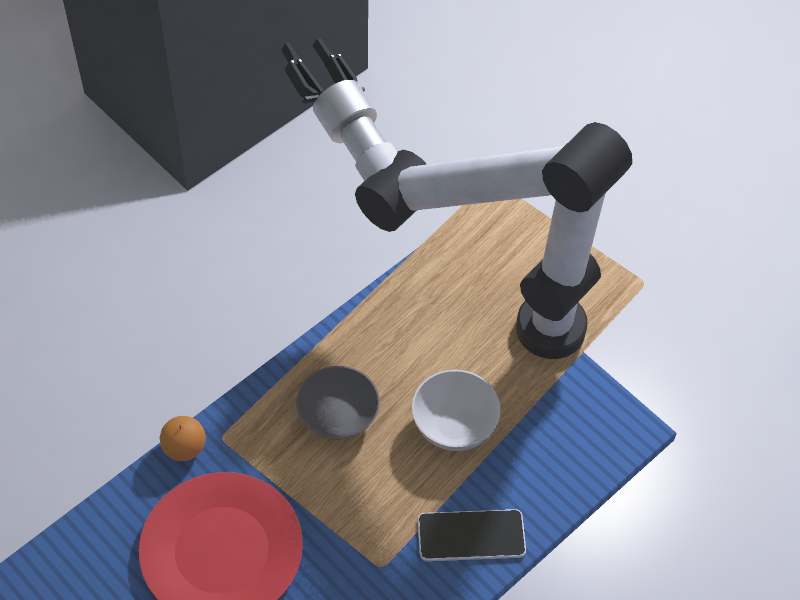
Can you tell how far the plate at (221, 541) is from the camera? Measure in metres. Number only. 2.3
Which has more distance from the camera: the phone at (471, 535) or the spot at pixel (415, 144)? spot at pixel (415, 144)
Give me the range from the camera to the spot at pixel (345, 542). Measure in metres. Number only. 2.3
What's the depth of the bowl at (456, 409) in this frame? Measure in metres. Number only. 2.4
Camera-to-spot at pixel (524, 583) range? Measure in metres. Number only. 3.0
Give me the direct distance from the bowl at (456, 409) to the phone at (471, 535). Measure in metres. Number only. 0.2
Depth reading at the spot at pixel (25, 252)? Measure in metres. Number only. 3.4
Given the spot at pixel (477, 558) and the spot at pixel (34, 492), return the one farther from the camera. spot at pixel (34, 492)
